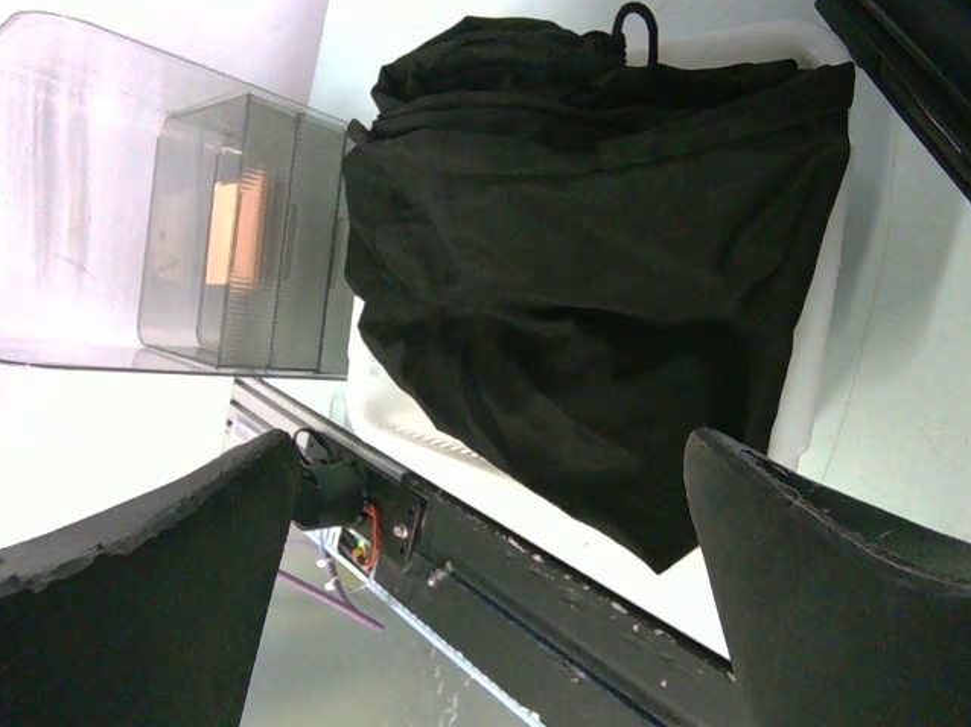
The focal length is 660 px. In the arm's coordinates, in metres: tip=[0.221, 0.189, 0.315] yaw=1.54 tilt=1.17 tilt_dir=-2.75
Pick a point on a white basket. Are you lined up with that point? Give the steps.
White basket: pixel (815, 377)
Spot straight below the gripper: (806, 437)
Error right in the image: about 0.006 m
Error up in the image: about 0.027 m
Image right, in the arm's axes = (cos(yaw), sin(yaw)) = (cos(1.54), sin(1.54)) = (0.031, 1.000)
Image up, in the arm's axes = (-sin(yaw), cos(yaw)) = (-1.000, 0.031)
Move = error right * image right + error up * image up = 0.006 * (0.031, 1.000) + 0.027 * (-1.000, 0.031) = (-0.027, 0.007) m
New position = tip + move = (0.221, 0.189) + (-0.027, 0.007) = (0.194, 0.196) m
Length of the move = sqrt((-0.027)^2 + 0.007^2) = 0.028 m
Lined up (within 0.02 m)? 0.028 >= 0.02, so no
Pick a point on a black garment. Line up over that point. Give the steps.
Black garment: pixel (603, 256)
Spot straight below the gripper: (806, 437)
Error right in the image: about -0.074 m
Error up in the image: about 0.090 m
Image right, in the arm's axes = (cos(yaw), sin(yaw)) = (cos(1.54), sin(1.54)) = (0.031, 1.000)
Image up, in the arm's axes = (-sin(yaw), cos(yaw)) = (-1.000, 0.031)
Move = error right * image right + error up * image up = -0.074 * (0.031, 1.000) + 0.090 * (-1.000, 0.031) = (-0.092, -0.071) m
New position = tip + move = (0.221, 0.189) + (-0.092, -0.071) = (0.129, 0.118) m
Length of the move = sqrt((-0.092)^2 + (-0.071)^2) = 0.116 m
Lined up before the move (within 0.02 m)? 0.116 >= 0.02, so no
